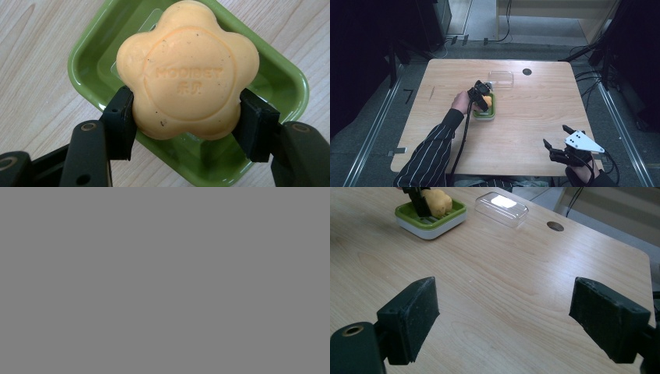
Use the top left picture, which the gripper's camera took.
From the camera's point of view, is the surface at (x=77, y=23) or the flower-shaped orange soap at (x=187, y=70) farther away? The surface at (x=77, y=23), I'd say.
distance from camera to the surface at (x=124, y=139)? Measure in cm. The surface at (x=124, y=139) sits about 6.8 cm away.
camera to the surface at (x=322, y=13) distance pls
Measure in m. Around 0.121 m.
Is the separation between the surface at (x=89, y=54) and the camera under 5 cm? No
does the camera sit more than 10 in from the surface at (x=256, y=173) No
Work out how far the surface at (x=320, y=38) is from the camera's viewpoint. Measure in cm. About 12.3 cm from the camera.
